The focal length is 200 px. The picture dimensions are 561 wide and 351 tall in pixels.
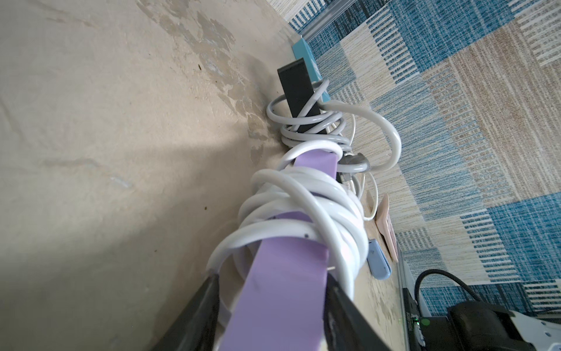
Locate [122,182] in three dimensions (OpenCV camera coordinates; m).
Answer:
(-0.067, 0.005, 0.089)

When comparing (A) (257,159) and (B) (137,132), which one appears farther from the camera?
(A) (257,159)

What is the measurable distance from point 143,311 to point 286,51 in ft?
1.45

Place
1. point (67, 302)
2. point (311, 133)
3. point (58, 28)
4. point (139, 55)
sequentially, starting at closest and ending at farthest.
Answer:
point (67, 302) < point (58, 28) < point (139, 55) < point (311, 133)

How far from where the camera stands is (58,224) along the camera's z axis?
2.71 inches

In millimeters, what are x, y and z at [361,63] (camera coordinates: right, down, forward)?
(282, -315, 615)

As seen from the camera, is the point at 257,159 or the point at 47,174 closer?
the point at 47,174

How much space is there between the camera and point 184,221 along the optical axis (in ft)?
0.35

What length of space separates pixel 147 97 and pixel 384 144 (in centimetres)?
67.2

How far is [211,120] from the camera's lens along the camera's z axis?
150 millimetres

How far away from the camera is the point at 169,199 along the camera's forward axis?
103mm

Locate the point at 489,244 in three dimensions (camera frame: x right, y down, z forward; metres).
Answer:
(0.619, 0.196, 0.557)

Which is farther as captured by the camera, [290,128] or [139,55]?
[290,128]

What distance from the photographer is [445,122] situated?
21.57 inches

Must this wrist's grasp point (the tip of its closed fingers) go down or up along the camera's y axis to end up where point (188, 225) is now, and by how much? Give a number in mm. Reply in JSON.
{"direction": "up", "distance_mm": 22}

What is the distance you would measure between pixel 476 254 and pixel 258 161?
0.77 meters

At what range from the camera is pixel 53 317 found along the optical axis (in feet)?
0.20

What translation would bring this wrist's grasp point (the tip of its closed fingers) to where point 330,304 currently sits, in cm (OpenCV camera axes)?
(2.4, 0.1, -1.5)

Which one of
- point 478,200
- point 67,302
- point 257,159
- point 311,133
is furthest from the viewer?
point 478,200

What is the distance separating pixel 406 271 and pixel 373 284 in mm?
396

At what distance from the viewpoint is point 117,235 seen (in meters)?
0.08

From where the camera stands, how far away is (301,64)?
0.21 m

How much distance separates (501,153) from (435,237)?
272 mm

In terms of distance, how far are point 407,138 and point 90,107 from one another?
71.4 centimetres

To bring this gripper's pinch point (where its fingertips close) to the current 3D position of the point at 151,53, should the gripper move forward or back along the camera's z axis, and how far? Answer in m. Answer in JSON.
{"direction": "forward", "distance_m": 0.033}

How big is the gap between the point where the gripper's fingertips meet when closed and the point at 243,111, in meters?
0.14

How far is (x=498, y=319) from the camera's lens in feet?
1.09
